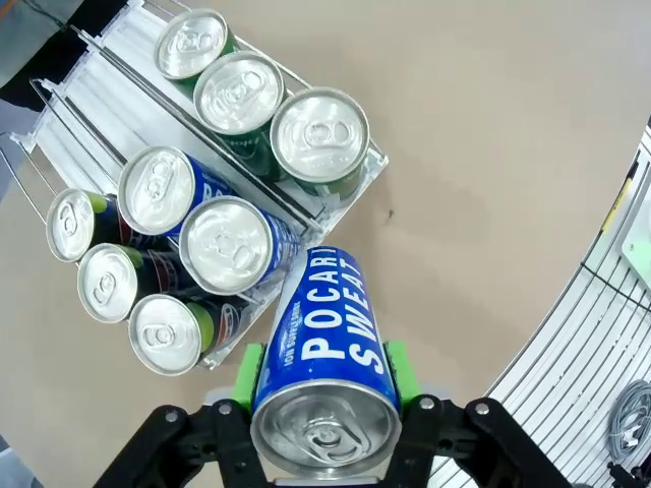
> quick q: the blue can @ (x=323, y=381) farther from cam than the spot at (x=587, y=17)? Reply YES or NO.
NO
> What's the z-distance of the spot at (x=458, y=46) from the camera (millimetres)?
Approximately 321 millimetres.
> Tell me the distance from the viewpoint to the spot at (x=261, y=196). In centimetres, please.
32.2 centimetres from the camera.
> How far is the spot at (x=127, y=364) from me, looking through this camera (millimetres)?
Somewhere near 339 millimetres.
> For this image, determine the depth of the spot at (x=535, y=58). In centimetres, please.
Looks like 31.7 centimetres.
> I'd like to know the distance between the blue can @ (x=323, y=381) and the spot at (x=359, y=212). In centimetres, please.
They're about 24.0 centimetres apart.
